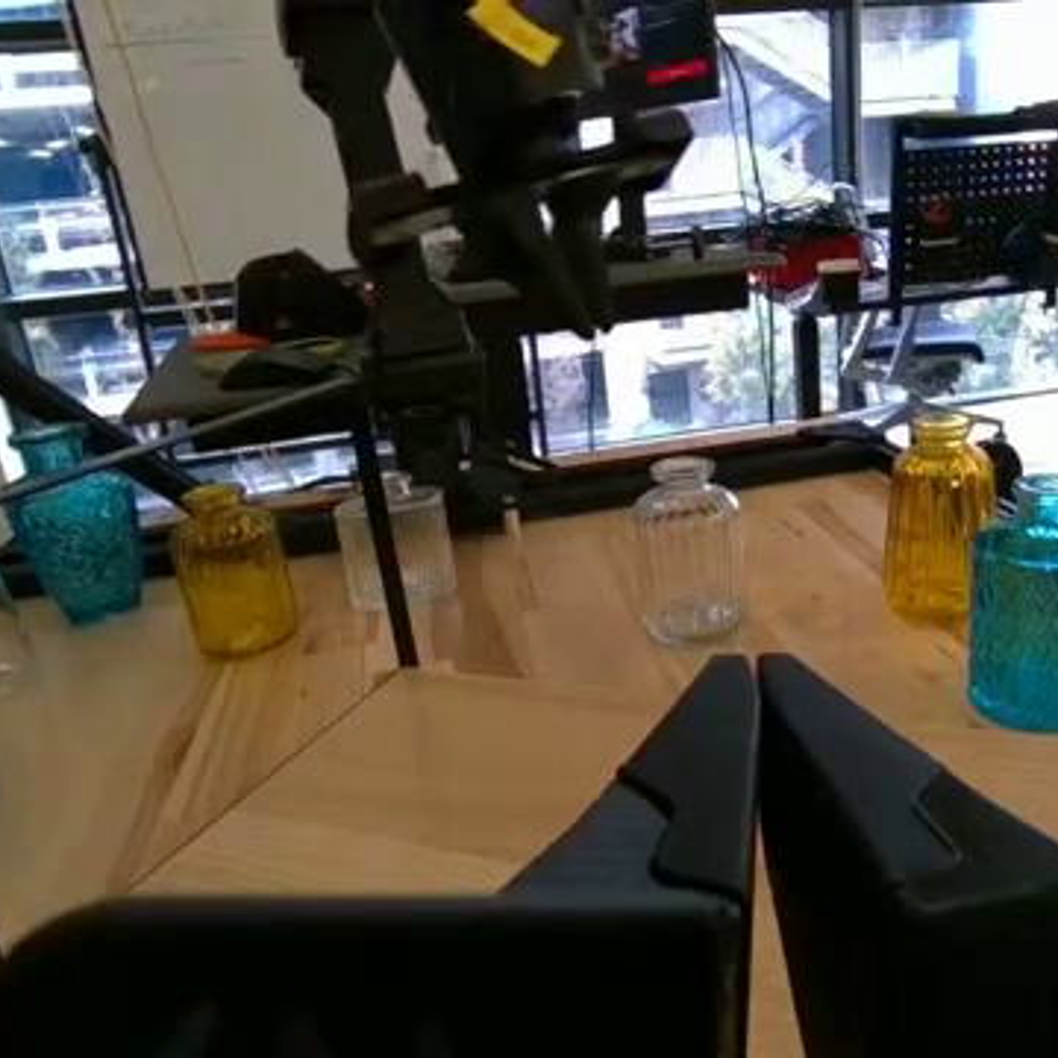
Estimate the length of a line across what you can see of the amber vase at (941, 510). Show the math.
Physical size ≈ 11.8 cm
Edge pixels: (931, 621), (951, 413)
Size in pixels = √((951 - 931)² + (621 - 413)²) = 209 px
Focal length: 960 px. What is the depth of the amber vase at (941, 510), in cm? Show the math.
Distance from the camera = focal length × physical size / size in pixels = 960 × 11.8 / 209 = 54.2 cm
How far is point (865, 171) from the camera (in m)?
3.612
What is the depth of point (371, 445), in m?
0.407
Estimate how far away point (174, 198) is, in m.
2.982
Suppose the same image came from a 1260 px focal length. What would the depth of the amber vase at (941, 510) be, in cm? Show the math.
Distance from the camera = focal length × physical size / size in pixels = 1260 × 11.8 / 209 = 71.1 cm
